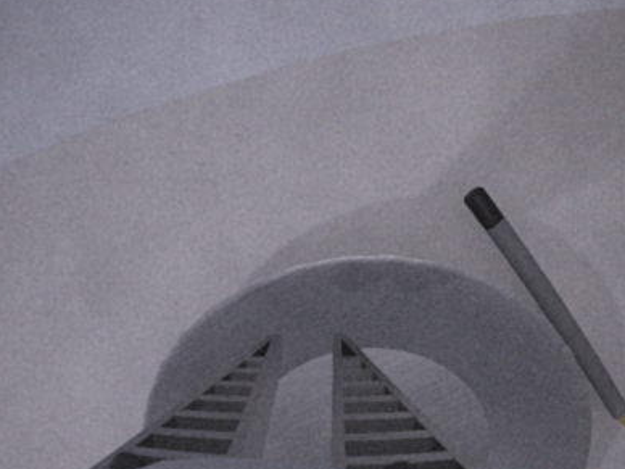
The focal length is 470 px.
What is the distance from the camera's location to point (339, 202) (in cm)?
17.8

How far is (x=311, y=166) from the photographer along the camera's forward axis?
0.176m

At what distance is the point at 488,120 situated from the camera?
0.552 feet

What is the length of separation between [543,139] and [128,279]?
181 millimetres

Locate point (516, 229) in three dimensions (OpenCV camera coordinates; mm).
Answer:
(81, -2, 173)

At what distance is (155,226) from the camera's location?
18.5 centimetres

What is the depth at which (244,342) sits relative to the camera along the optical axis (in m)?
0.173

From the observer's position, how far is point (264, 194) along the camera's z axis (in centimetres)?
17.9

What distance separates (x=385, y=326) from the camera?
0.572ft

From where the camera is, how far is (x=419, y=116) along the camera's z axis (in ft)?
0.559

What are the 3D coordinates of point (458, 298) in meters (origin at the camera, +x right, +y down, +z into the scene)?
(0.052, 0.023, 0.160)
